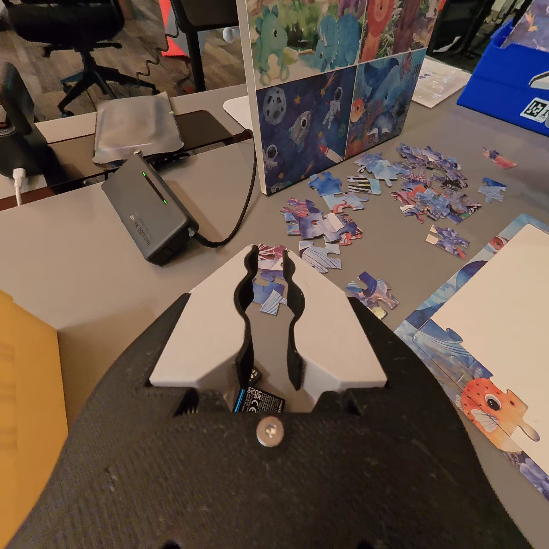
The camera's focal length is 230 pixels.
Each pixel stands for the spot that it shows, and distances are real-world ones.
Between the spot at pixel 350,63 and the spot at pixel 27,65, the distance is 302.1 cm.
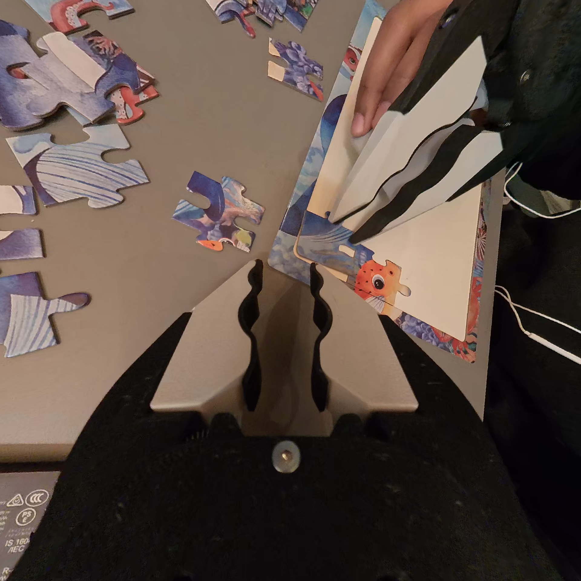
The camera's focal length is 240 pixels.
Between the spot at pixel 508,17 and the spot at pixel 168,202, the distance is 18.0 cm.
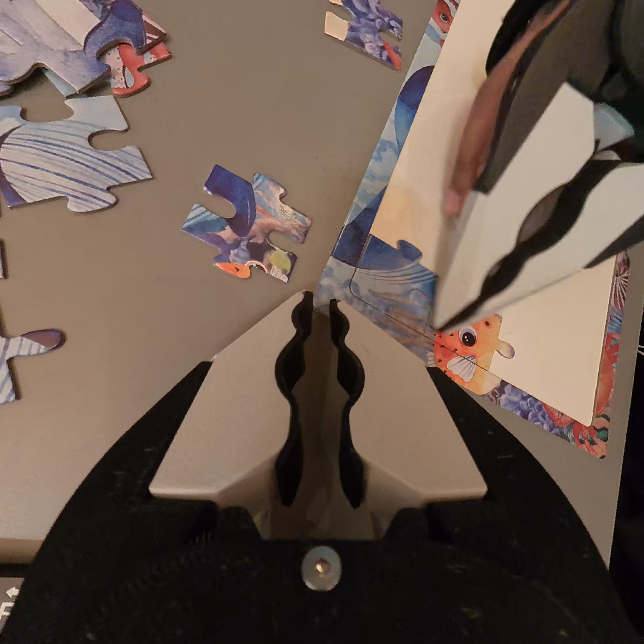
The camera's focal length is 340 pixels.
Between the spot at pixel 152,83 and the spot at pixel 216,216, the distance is 5.9 cm.
